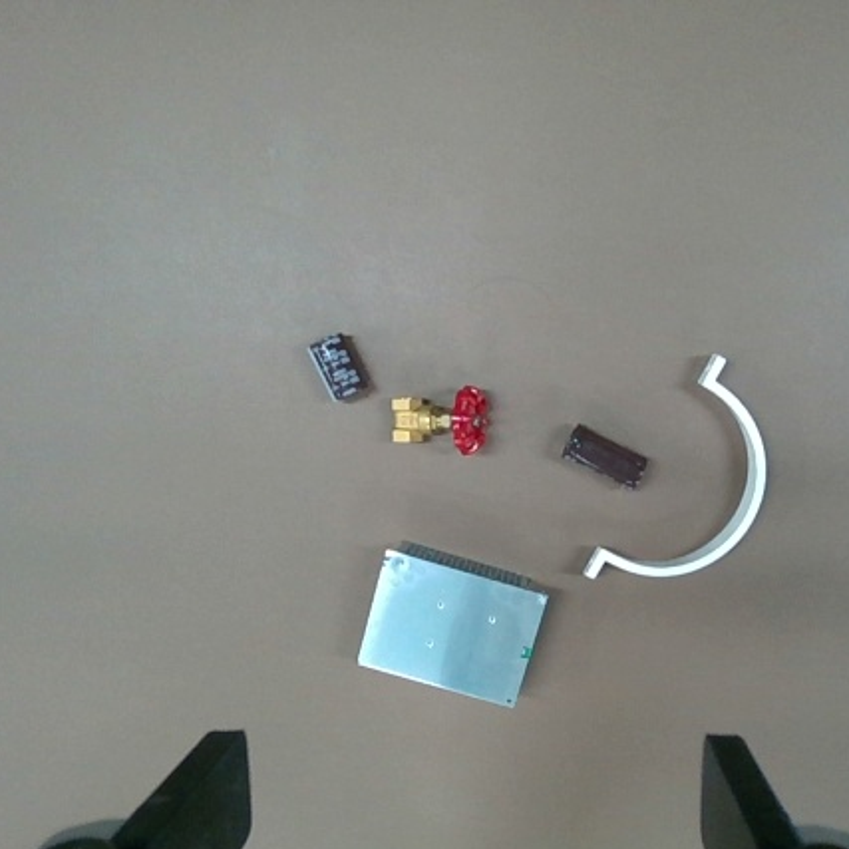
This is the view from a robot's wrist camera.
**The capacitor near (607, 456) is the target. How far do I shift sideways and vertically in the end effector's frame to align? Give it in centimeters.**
Right 7.4 cm, then up 4.7 cm.

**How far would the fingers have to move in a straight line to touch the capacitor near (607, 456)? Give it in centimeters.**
About 44.4 cm.

